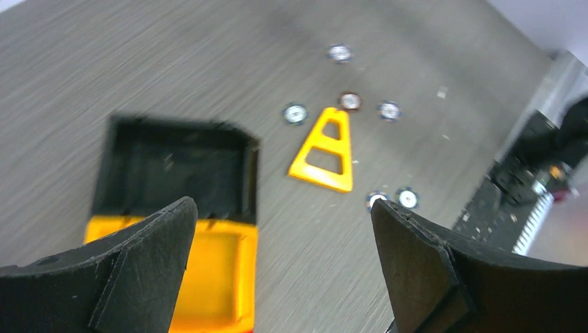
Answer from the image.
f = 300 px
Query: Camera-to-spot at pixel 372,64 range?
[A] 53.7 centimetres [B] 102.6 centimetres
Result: A
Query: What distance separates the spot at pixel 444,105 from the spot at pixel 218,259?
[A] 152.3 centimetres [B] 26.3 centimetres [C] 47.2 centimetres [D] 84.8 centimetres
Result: C
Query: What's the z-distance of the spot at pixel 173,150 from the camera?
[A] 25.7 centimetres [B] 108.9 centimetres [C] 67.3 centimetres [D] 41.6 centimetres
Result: D
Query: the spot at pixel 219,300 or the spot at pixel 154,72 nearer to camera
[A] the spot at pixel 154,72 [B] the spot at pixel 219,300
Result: B
